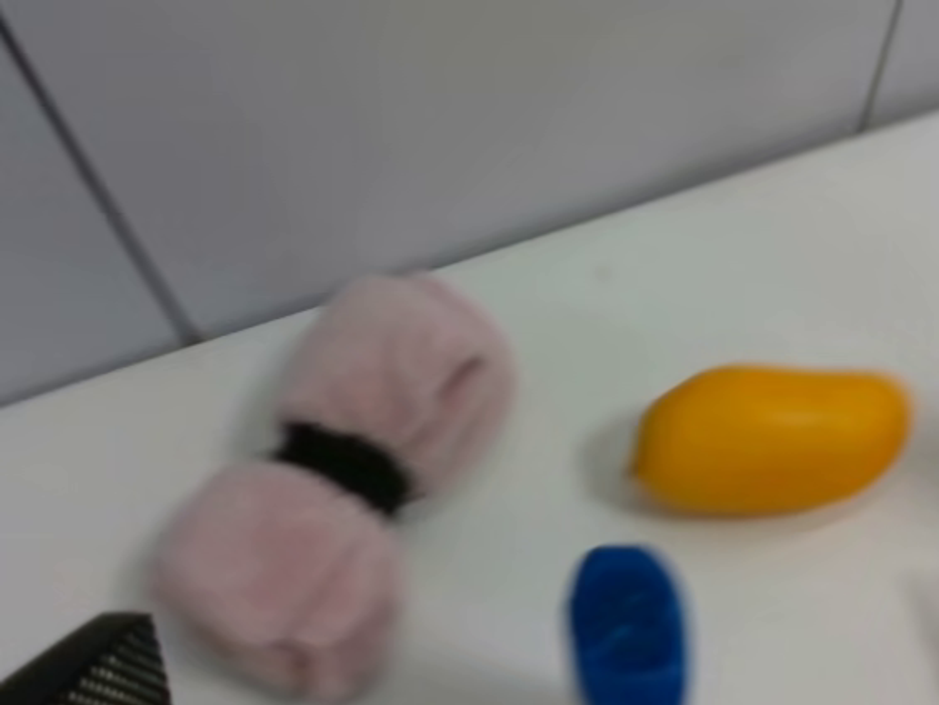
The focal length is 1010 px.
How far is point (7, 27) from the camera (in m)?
0.374
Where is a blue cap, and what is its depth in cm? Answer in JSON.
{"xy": [625, 614], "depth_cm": 29.4}
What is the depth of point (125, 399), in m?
0.506
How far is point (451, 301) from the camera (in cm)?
45.3
